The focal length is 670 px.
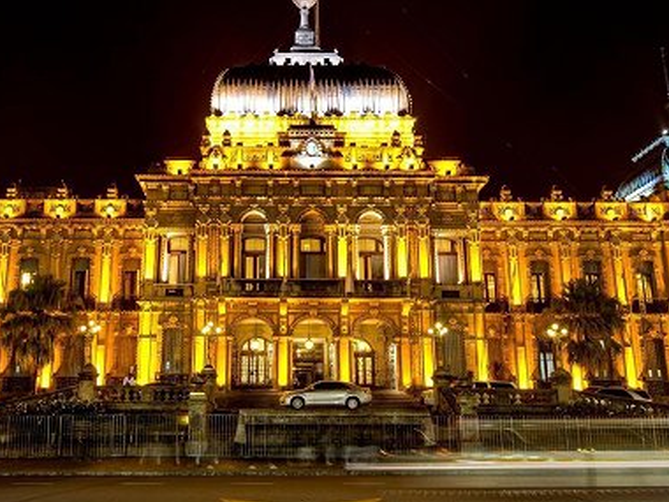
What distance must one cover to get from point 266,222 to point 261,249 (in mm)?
1974

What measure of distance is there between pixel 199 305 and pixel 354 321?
1076 centimetres

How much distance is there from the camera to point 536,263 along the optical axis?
5573cm

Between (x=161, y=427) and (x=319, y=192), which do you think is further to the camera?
(x=319, y=192)

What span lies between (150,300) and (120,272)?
8.41 meters

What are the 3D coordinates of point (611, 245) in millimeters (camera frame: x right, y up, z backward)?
(22738, 397, -55896)

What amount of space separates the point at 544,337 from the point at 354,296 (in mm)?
17654

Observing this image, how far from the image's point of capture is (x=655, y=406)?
122 ft

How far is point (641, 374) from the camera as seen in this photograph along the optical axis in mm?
52613

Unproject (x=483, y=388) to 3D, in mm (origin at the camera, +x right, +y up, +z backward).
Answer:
(9044, -8413, -41019)

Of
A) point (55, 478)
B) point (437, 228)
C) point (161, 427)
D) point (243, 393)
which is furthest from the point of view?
point (437, 228)

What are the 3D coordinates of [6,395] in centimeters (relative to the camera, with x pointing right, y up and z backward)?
(-2436, -1071, -4848)

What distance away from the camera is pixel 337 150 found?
168ft

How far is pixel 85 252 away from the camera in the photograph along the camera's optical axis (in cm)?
5368

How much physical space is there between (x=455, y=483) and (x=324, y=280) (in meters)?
27.7

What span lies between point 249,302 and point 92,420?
18.8m

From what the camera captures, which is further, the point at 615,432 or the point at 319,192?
the point at 319,192

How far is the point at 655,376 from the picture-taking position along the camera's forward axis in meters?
52.8

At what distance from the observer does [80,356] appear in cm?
5071

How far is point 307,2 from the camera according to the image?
5990cm

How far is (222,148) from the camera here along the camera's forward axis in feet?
166

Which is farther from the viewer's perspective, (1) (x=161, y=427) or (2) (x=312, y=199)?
(2) (x=312, y=199)

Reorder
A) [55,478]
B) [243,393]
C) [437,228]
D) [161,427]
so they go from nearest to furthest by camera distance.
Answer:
[55,478] < [161,427] < [243,393] < [437,228]
